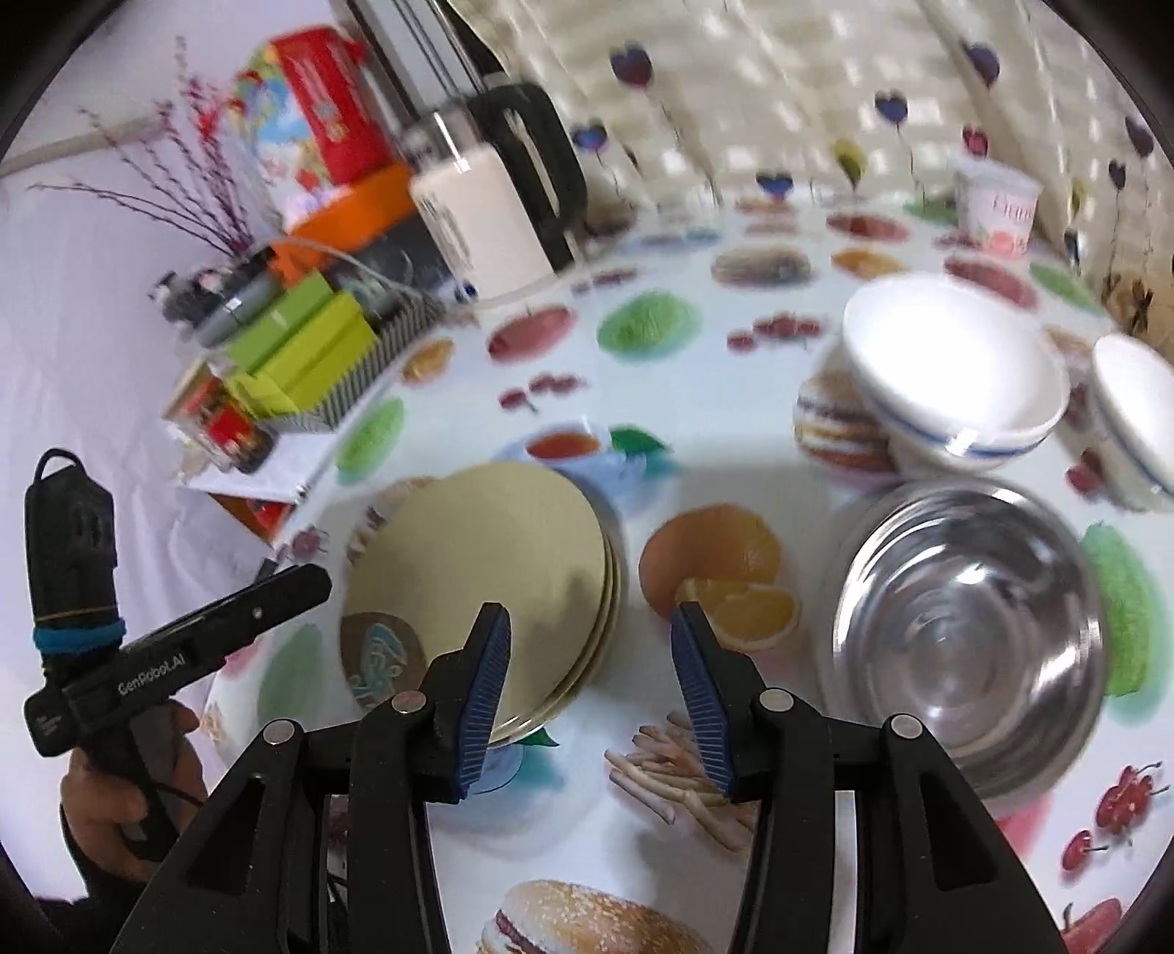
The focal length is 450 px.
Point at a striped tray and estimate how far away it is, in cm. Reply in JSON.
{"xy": [417, 316], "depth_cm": 51.8}
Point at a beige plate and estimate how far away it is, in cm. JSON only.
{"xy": [511, 534], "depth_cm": 21.6}
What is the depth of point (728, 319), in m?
0.312
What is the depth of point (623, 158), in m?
0.463
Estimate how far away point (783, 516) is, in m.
0.201
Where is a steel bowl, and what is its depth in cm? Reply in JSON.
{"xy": [963, 601], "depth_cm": 13.9}
